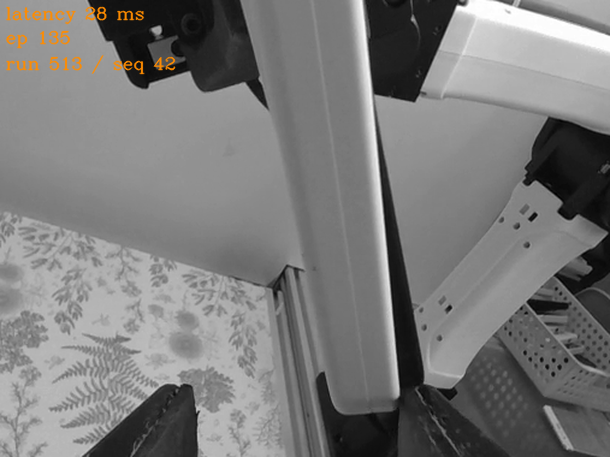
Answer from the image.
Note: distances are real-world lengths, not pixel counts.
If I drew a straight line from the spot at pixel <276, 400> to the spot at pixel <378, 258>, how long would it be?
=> Around 21.3 inches
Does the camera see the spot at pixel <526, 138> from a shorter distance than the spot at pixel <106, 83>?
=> No
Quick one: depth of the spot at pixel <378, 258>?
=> Around 2.9 inches
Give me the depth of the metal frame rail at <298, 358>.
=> Around 25.7 inches
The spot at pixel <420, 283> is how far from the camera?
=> Around 34.5 inches
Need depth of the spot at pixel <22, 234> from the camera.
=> Around 23.7 inches
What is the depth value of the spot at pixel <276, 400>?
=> Around 22.9 inches
